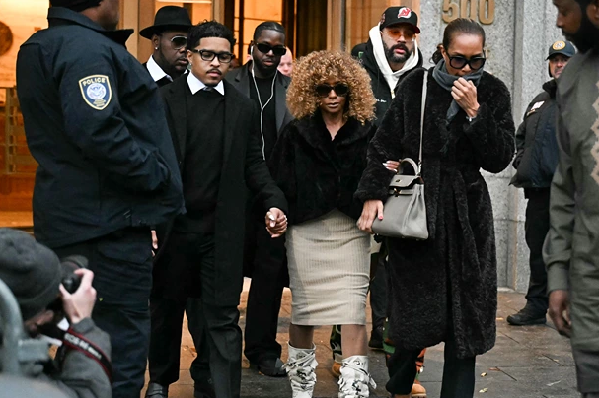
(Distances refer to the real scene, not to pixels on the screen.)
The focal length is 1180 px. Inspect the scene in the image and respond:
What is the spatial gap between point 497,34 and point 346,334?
5.33m

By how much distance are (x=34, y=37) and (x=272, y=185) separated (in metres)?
1.65

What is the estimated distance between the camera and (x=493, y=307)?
588cm

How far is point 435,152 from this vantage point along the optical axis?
580cm

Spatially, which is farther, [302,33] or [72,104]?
[302,33]

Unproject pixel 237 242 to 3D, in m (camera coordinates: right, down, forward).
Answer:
(-0.31, 0.22, 5.90)

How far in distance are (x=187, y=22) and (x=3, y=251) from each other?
14.8 ft

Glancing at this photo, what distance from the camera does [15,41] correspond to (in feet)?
39.9

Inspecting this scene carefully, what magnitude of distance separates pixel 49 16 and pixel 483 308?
2.49m

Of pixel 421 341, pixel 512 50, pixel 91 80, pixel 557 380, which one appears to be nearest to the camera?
pixel 91 80

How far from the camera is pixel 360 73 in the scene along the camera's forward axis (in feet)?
20.9

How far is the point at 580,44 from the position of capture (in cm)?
392

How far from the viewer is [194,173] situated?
5.94 meters

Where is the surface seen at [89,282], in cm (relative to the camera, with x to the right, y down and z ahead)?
(-58, 23, 327)

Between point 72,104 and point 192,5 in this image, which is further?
point 192,5

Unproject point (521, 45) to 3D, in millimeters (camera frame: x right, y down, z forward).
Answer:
(1999, -1382, 10594)

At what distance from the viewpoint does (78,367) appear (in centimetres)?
311

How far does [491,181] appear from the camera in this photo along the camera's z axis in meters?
10.7

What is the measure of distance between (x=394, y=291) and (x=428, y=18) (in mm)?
5165

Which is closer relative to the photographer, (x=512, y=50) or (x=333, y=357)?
(x=333, y=357)

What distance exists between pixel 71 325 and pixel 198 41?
3129 millimetres

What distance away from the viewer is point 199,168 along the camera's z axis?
5.93 meters

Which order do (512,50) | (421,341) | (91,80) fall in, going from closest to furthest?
(91,80) < (421,341) < (512,50)
